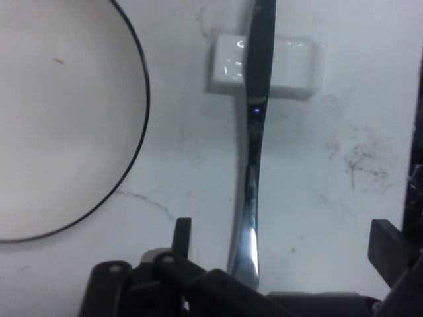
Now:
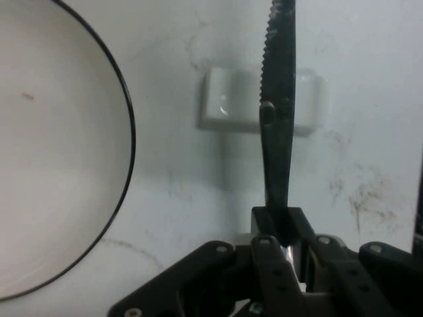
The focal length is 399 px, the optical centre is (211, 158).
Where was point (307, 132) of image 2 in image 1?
[306, 96]
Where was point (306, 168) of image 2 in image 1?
[305, 130]
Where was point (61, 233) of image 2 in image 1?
[84, 184]
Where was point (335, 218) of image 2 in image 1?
[331, 176]
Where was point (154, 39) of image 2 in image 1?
[167, 11]
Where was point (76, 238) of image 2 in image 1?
[98, 189]
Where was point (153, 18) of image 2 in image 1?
out of view
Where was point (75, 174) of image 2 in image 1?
[97, 133]
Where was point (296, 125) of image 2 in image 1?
[295, 88]
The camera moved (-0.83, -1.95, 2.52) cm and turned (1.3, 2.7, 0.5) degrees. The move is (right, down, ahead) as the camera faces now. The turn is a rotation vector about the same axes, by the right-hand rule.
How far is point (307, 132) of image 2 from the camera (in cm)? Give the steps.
Match in image 1: (306, 96)
Lens distortion: small
Corrected for the turn = (306, 96) rotated by (-1.3, -2.7, -0.5) degrees = (286, 105)
Shift in y = 105 - 132 = -27 px
Pixels from centre = 105 - 158 = -53 px
Depth = (focal length × move down - pixels from centre × move ahead) / shift = (399 × (-1.95) - (-53) × 2.52) / (-27) = (-778.05 - (-133.56)) / (-27) = -644.49 / (-27) = 23.9 cm
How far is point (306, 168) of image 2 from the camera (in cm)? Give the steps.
Match in image 1: (305, 130)
Lens distortion: small
Corrected for the turn = (305, 130) rotated by (-1.3, -2.7, -0.5) degrees = (285, 139)
Shift in y = 139 - 168 = -29 px
Pixels from centre = 139 - 158 = -19 px
Depth = (focal length × move down - pixels from centre × move ahead) / shift = (399 × (-1.95) - (-19) × 2.52) / (-29) = (-778.05 - (-47.88)) / (-29) = -730.17 / (-29) = 25.2 cm
